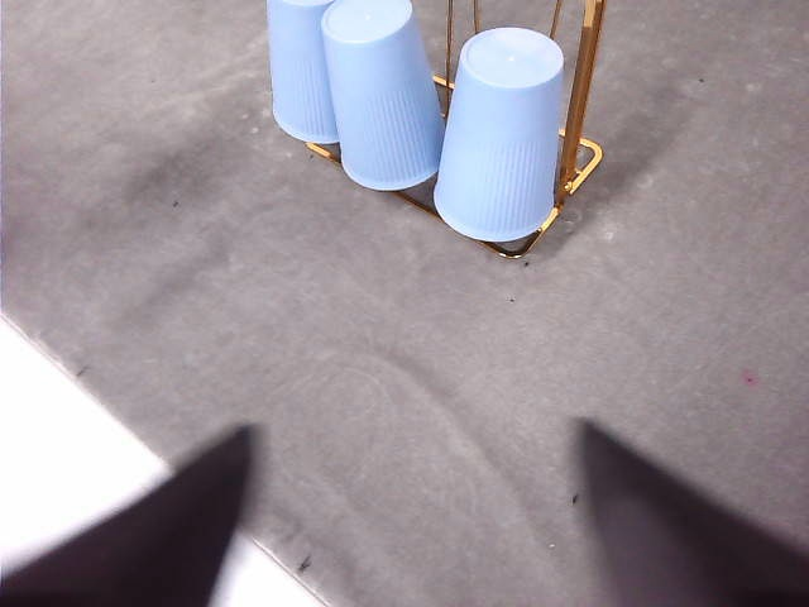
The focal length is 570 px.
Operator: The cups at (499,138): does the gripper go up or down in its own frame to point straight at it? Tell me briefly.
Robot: It's up.
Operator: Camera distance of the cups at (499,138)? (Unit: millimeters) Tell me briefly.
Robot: The depth is 318 millimeters.
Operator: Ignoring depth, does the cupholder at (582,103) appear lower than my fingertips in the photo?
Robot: No.
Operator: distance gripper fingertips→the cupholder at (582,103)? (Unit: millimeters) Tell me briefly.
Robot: About 302 millimeters.
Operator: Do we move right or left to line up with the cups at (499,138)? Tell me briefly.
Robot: Confirmed: right.
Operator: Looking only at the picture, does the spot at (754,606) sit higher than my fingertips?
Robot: No.
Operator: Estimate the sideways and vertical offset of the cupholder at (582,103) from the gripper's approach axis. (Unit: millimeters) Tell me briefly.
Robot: Shift 105 millimeters to the right and 58 millimeters up.
